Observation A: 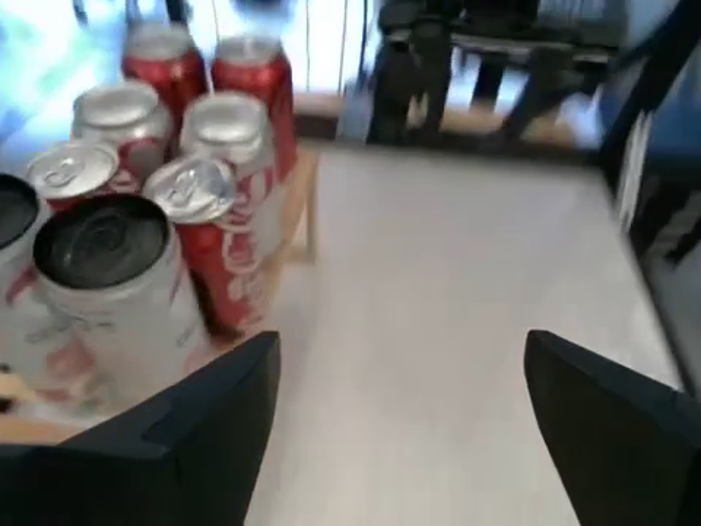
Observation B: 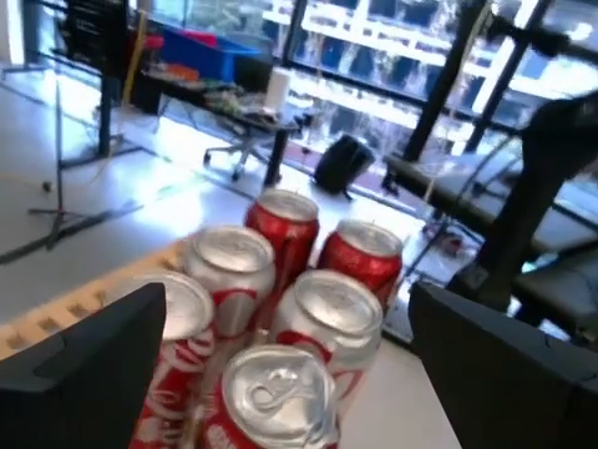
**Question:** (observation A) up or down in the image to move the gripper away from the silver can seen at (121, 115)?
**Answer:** down

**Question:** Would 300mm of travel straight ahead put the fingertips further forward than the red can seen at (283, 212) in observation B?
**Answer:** yes

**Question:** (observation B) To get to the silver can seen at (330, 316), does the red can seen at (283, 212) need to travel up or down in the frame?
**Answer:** down

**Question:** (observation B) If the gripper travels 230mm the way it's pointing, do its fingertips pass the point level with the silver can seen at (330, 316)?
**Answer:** yes

